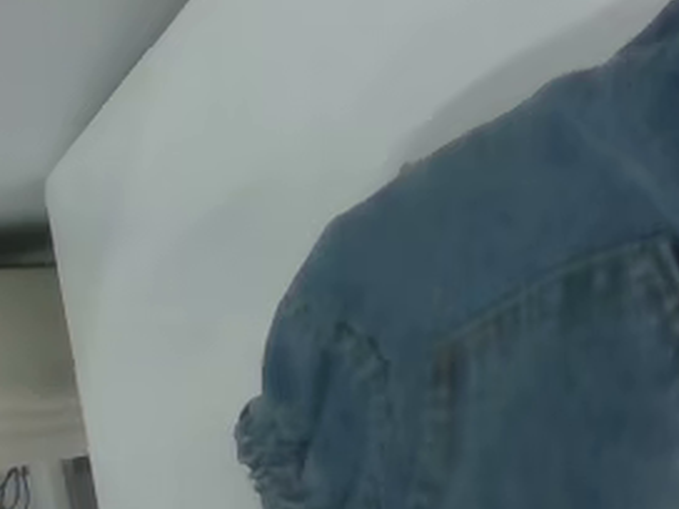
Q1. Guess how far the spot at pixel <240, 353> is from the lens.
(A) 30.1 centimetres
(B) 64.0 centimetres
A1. (B) 64.0 centimetres

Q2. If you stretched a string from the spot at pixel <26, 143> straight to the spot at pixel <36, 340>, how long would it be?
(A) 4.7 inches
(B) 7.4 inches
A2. (B) 7.4 inches

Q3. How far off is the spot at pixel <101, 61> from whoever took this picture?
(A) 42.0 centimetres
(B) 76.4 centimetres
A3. (B) 76.4 centimetres

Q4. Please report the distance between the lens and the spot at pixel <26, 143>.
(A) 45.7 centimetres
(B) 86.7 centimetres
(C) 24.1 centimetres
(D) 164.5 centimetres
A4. (B) 86.7 centimetres

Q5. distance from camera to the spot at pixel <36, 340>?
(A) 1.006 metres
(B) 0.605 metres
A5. (A) 1.006 metres

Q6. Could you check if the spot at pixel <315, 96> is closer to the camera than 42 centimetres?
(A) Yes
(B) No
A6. (B) No

